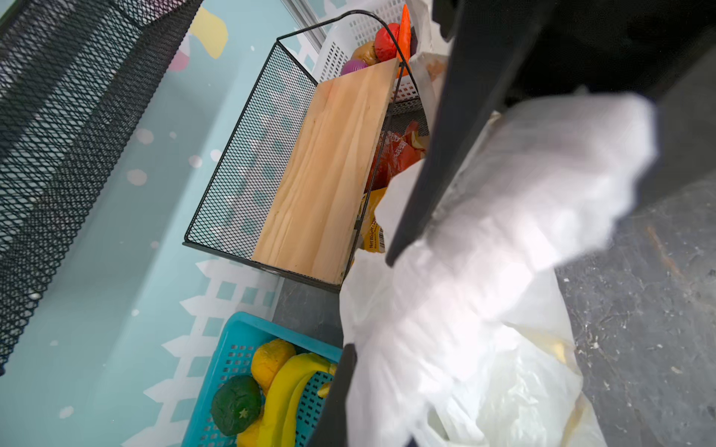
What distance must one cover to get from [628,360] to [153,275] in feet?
1.96

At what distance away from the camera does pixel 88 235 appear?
1.067 feet

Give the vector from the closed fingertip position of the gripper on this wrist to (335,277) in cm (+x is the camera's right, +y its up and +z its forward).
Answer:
(-2.7, -0.8, 16.0)

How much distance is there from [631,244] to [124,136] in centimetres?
52.2

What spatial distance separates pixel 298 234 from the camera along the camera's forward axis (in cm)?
30.6

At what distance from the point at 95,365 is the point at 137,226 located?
17.6 cm

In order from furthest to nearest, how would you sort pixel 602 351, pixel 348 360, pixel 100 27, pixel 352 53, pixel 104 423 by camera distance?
pixel 352 53 > pixel 104 423 > pixel 100 27 > pixel 602 351 > pixel 348 360

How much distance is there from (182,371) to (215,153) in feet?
1.14

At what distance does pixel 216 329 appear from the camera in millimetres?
454

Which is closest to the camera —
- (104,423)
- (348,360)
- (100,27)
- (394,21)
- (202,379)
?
(348,360)

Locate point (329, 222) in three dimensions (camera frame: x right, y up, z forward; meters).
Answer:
(-0.038, -0.007, 0.288)

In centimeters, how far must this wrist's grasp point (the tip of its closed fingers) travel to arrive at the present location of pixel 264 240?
27.6

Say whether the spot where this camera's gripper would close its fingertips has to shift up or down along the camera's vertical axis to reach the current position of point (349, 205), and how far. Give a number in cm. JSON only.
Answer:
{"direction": "up", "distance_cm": 6.2}

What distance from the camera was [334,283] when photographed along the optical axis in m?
0.26

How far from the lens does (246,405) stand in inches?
14.18

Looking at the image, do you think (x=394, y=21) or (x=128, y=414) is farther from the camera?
(x=394, y=21)

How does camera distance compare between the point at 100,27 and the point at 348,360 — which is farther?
the point at 100,27

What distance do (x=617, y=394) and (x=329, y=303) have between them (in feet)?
1.20

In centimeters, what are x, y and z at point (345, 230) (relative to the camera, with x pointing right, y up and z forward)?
(-1.9, -1.4, 27.2)

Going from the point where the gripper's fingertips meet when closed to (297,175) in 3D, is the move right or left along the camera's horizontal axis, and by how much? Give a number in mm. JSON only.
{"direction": "left", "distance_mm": 90}

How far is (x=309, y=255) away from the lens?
285mm

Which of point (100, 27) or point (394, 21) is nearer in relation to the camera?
point (100, 27)

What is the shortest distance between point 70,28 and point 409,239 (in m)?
0.46

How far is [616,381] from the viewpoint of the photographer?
0.25 m

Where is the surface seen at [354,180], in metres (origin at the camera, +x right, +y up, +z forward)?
(-0.010, 0.039, 0.293)

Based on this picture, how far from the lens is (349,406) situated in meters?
0.06

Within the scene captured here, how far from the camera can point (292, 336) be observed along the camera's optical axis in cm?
32.9
